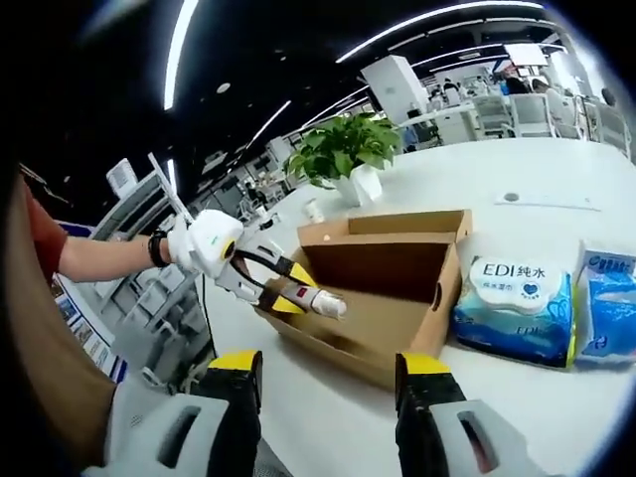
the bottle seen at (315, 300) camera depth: 10.0 inches
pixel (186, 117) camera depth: 87.6 inches
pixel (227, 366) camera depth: 3.4 inches
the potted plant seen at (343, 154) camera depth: 20.2 inches
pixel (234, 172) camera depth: 206.2 inches
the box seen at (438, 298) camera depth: 6.8 inches
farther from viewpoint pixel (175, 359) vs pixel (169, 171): Pixel (169, 171)
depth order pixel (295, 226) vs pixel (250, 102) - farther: Pixel (250, 102)
